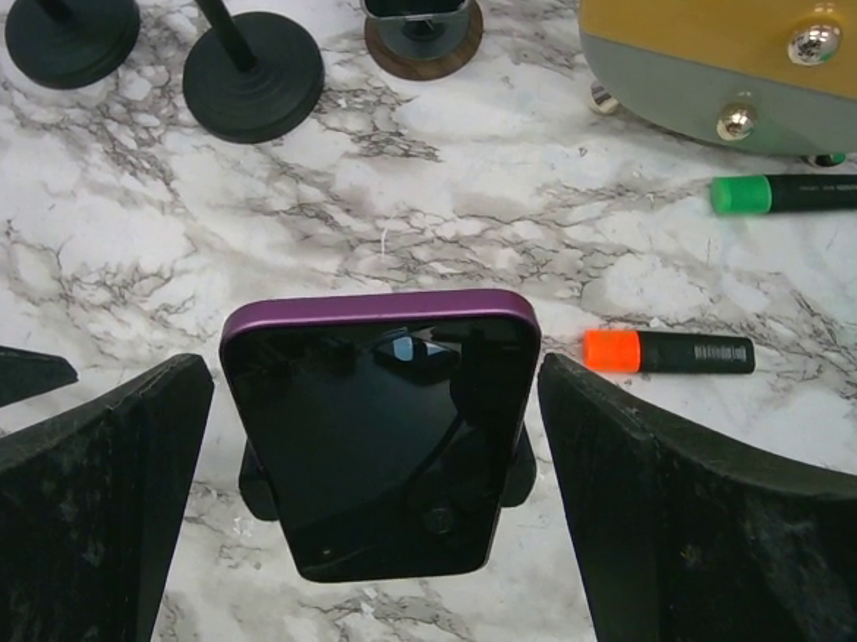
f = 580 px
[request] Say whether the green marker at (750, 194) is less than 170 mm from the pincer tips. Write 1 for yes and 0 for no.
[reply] 0
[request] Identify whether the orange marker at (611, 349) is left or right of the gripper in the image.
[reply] Right.
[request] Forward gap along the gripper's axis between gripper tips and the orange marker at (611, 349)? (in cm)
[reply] About 12.8 cm.
